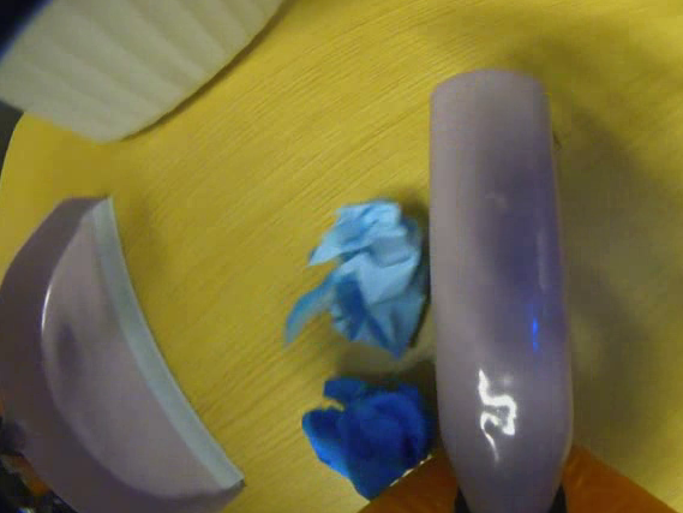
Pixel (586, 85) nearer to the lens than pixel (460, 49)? Yes
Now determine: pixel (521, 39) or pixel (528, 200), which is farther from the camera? Between pixel (521, 39) and pixel (528, 200), the one lying at greater depth is pixel (521, 39).
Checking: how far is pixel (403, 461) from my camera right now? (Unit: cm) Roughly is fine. By my estimate, pixel (403, 461) is 12 centimeters from the camera.
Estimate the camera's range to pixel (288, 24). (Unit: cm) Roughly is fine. The camera depth at pixel (288, 24) is 19 centimeters.
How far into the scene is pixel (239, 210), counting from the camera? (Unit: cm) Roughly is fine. Pixel (239, 210) appears at a camera distance of 18 centimeters.
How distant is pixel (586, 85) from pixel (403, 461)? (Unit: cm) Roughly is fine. A straight line from pixel (403, 461) to pixel (586, 85) would be 18 centimeters long.
